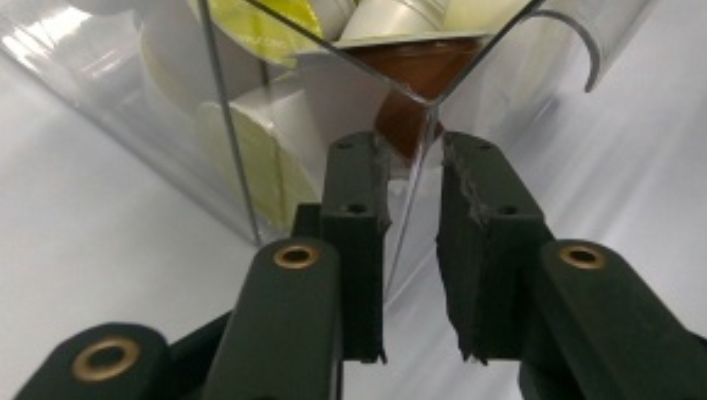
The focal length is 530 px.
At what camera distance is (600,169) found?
8.54 inches

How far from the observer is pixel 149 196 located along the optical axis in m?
0.20

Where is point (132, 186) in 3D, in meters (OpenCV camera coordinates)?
(-0.084, -0.005, 0.204)

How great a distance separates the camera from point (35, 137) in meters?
0.21

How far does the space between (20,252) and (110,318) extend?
4.3 centimetres

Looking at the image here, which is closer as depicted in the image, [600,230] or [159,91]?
[159,91]

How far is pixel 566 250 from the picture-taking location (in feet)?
0.24

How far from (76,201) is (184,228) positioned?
42mm

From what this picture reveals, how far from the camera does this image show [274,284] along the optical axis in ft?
0.23

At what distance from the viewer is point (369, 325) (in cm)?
8.4

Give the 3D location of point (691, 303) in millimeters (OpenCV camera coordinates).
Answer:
(122, 37, 186)

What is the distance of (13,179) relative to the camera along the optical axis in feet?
0.67

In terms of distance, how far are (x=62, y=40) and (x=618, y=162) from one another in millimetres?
217

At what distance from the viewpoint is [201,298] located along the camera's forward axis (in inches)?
7.14

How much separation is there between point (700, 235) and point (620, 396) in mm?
187

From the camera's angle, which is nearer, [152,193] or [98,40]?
[98,40]

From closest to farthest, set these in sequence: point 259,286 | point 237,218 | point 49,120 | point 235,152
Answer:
point 259,286 < point 235,152 < point 237,218 < point 49,120

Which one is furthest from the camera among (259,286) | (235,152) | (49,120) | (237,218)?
(49,120)

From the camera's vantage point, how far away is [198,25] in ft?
0.38

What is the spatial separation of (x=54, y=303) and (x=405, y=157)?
0.463 feet

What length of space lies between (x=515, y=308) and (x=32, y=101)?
0.729 feet

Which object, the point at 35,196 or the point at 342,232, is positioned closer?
the point at 342,232

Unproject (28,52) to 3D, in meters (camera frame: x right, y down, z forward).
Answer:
(-0.130, -0.059, 0.214)
